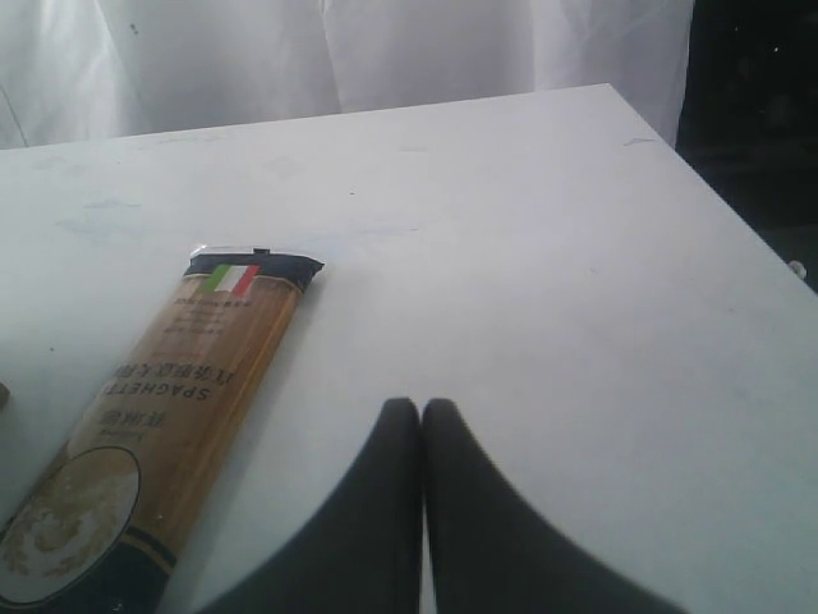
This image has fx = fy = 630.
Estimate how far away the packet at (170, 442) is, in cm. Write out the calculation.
Real size ≈ 7.5 cm
Edges: (93, 404), (220, 467)
Apparent size = sqrt((220 - 93)^2 + (467 - 404)^2) = 142 px
Depth = focal length * real size / apparent size = 630 * 7.5 / 142 = 33.3 cm
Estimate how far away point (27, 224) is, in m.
0.55
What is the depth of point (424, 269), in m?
0.45
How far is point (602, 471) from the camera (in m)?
0.31
